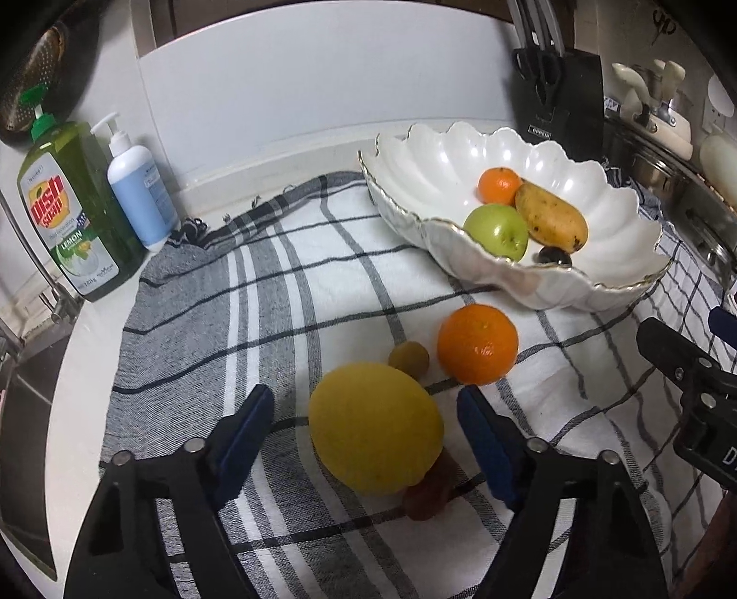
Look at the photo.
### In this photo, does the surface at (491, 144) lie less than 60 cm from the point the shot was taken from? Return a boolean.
true

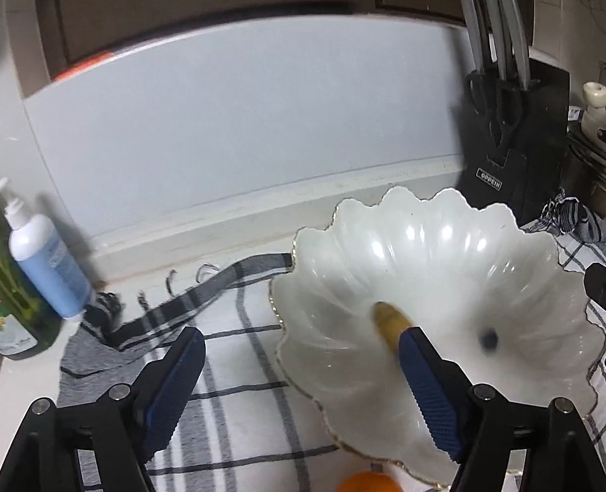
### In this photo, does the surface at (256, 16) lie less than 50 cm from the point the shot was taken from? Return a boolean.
true

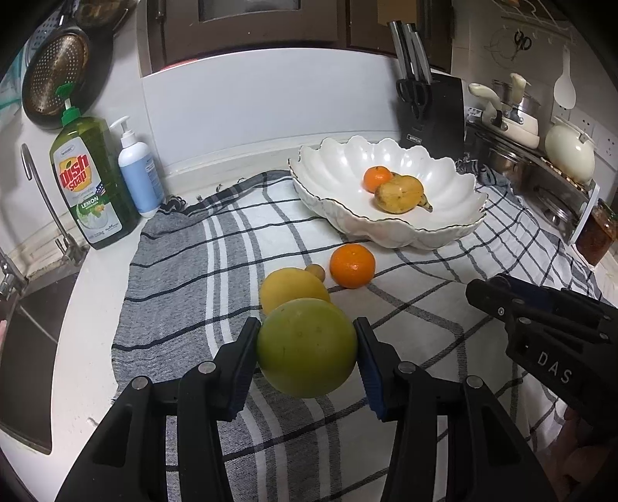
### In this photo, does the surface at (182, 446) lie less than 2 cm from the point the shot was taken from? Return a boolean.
false

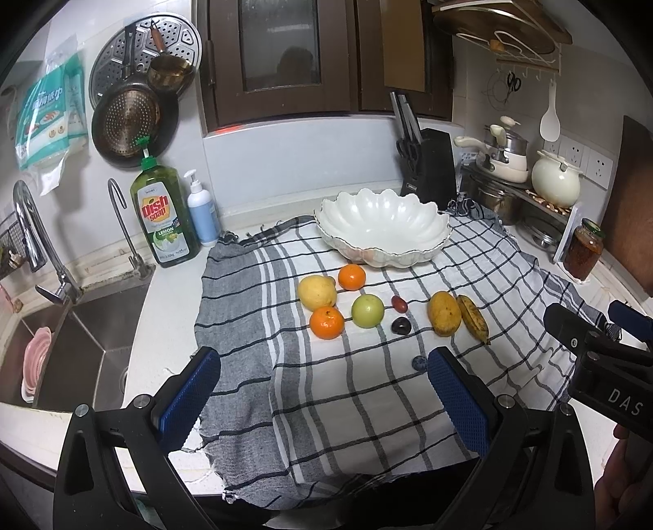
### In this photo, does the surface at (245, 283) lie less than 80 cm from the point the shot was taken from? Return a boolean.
true

